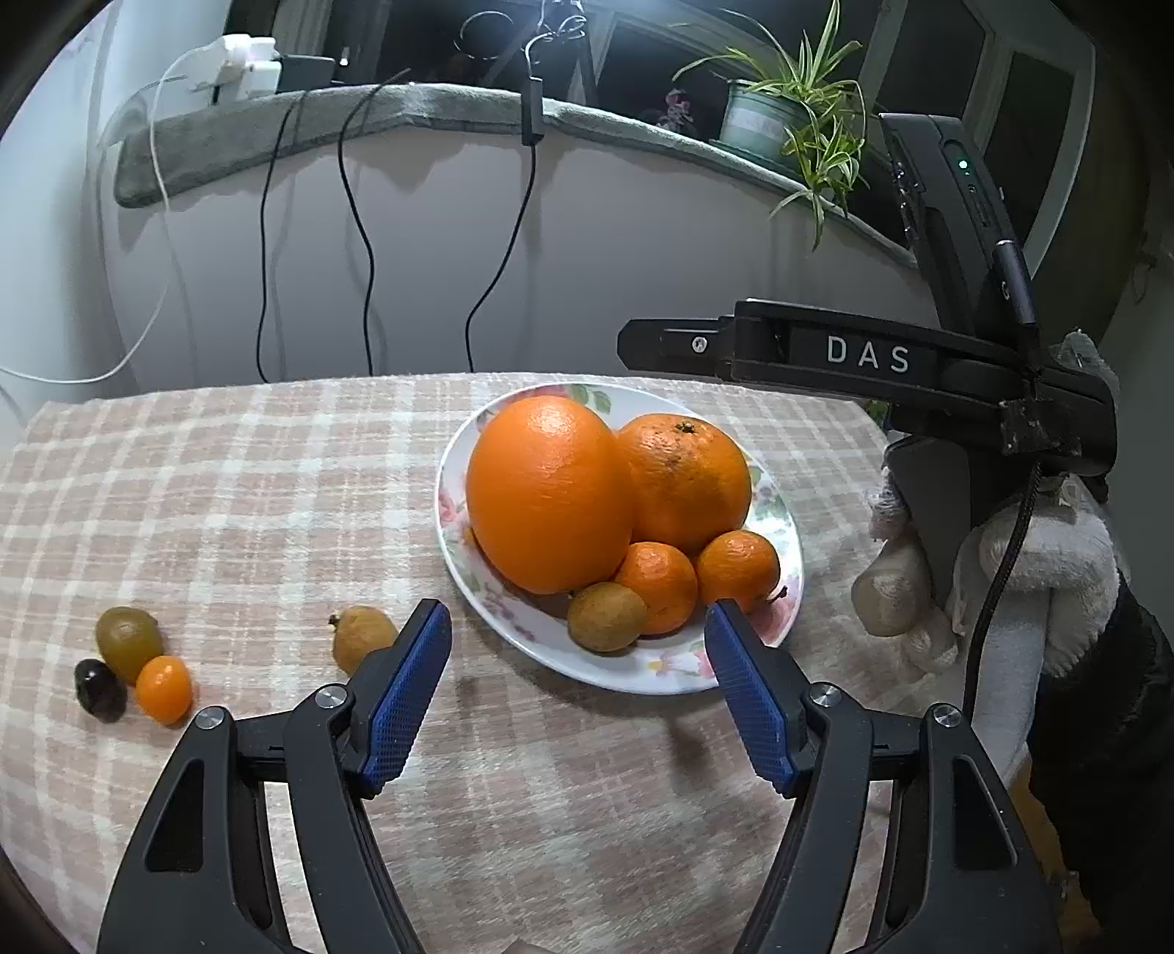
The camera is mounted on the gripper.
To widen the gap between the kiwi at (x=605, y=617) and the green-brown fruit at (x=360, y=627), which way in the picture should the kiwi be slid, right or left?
right
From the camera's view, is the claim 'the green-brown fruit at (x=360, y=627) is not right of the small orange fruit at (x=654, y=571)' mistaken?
no
